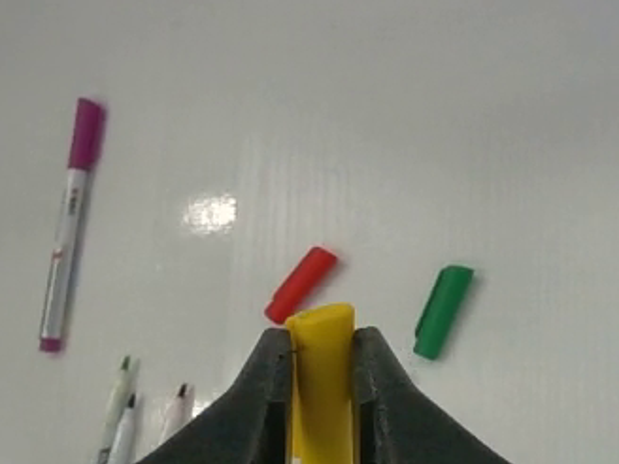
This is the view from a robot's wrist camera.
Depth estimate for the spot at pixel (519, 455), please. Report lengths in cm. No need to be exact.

29 centimetres

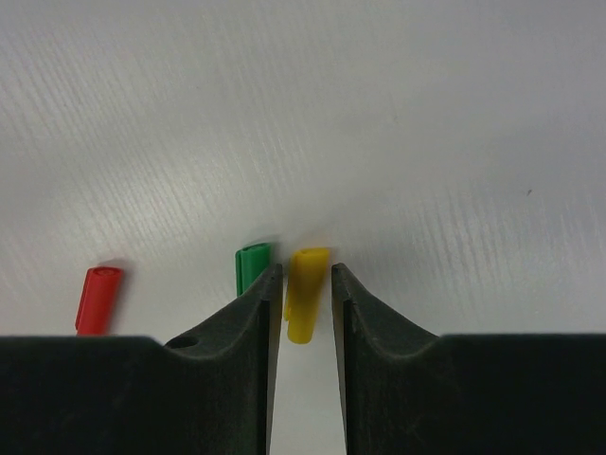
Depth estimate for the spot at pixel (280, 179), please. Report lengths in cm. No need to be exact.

15 centimetres

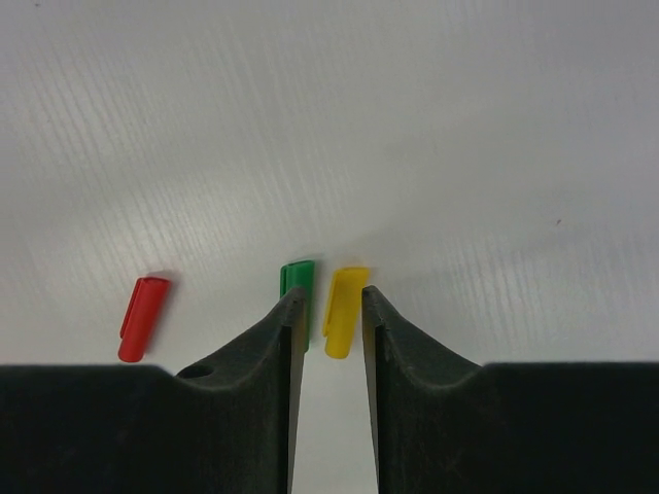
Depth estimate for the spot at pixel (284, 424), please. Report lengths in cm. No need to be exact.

9 centimetres

